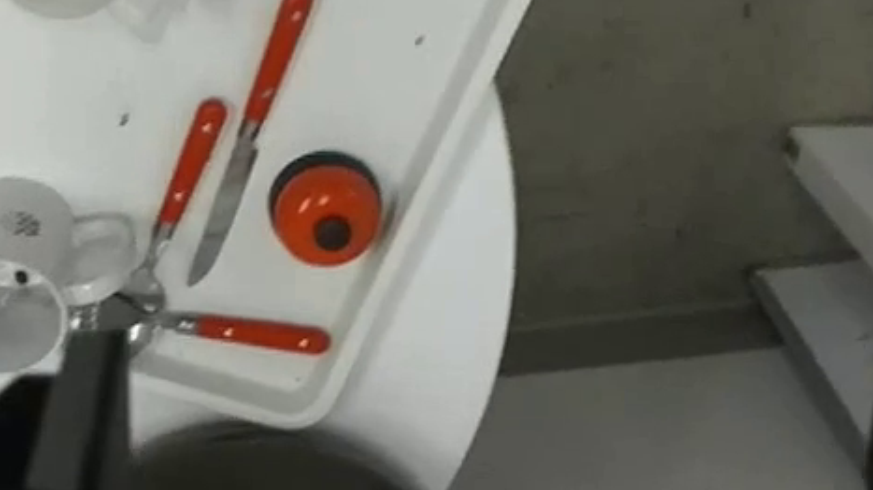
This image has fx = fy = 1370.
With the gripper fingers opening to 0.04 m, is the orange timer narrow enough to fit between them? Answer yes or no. no
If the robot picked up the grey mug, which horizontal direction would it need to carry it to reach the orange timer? right
